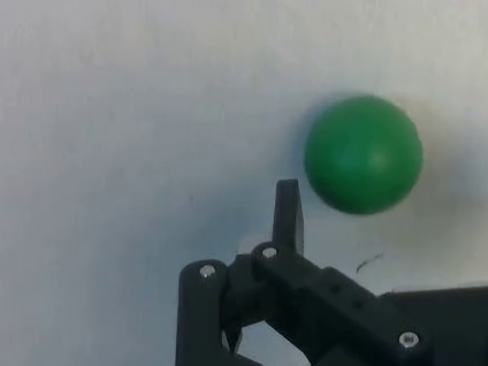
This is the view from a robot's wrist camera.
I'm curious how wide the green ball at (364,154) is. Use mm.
43

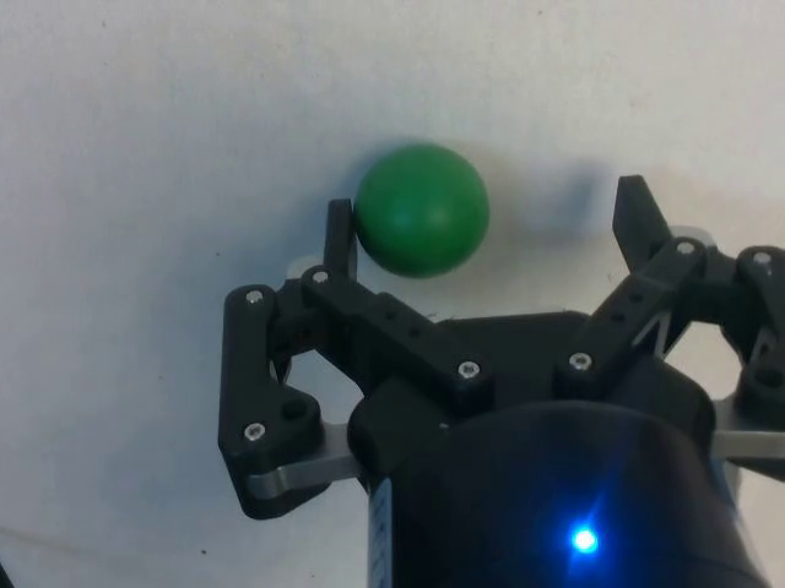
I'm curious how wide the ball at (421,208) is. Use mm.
42

